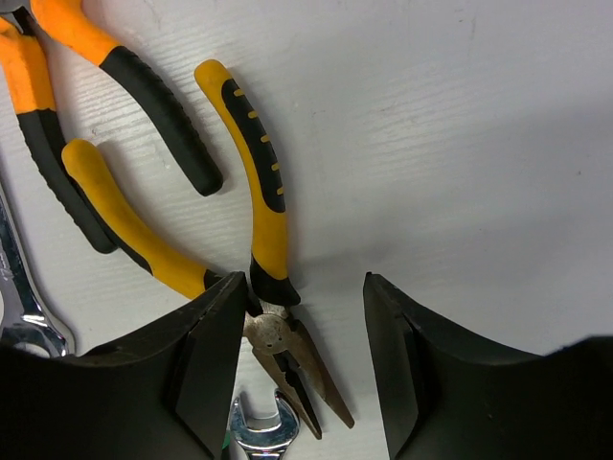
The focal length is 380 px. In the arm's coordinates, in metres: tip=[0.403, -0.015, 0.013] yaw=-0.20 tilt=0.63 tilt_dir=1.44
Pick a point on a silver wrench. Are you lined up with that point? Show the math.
Silver wrench: at (264, 443)
Going straight down, the gripper lands at: (304, 274)
Error right in the image ~ -0.019 m
Error up in the image ~ -0.083 m
Image right, in the arm's axes = (cos(yaw), sin(yaw)) = (cos(-0.20), sin(-0.20)) = (0.980, -0.199)
Image up, in the arm's axes = (-sin(yaw), cos(yaw)) = (0.199, 0.980)
Move = error right * image right + error up * image up = -0.019 * (0.980, -0.199) + (-0.083) * (0.199, 0.980) = (-0.035, -0.078) m
Goal = tip + move = (0.403, -0.015) + (-0.035, -0.078) = (0.368, -0.093) m
Distance to move = sqrt((-0.035)**2 + (-0.078)**2) = 0.085 m
Lined up (within 0.02 m)? 0.085 >= 0.02, so no
